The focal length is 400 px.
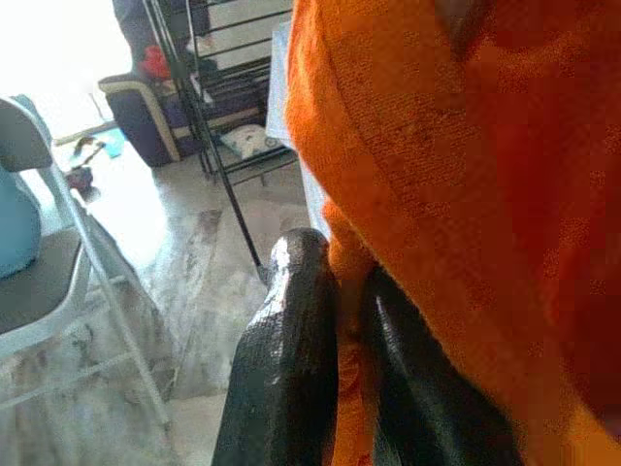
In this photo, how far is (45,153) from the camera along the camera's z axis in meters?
0.830

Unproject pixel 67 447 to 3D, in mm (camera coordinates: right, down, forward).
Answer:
(-585, 512, 928)

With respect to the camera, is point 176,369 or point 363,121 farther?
point 176,369

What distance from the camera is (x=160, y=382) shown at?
1.021m

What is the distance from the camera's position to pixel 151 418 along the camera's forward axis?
0.947 meters

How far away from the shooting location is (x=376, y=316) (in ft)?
0.221

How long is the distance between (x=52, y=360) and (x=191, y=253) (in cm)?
52.6

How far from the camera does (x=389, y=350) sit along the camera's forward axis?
0.061m

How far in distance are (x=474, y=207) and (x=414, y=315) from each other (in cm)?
2.0

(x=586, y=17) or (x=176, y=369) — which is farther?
(x=176, y=369)

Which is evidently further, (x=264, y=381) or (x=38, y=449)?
(x=38, y=449)

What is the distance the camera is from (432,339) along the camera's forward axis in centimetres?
6.0

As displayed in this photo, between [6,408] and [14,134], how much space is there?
0.732m

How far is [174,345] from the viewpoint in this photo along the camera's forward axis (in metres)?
1.117

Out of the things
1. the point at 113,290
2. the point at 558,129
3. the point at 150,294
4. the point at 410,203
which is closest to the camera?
the point at 410,203

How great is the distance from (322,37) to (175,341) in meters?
1.191

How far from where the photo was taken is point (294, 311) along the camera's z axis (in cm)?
6.5

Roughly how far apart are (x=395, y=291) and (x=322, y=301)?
0.013 meters

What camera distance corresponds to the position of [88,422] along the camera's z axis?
966 millimetres

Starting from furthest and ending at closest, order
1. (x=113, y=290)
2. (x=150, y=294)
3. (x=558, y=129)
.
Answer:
1. (x=150, y=294)
2. (x=113, y=290)
3. (x=558, y=129)

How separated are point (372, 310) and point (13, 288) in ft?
3.115

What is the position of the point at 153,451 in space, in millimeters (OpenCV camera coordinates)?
(-363, 499, 884)

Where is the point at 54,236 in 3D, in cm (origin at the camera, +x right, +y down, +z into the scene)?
(-61.1, 1.2, 92.2)
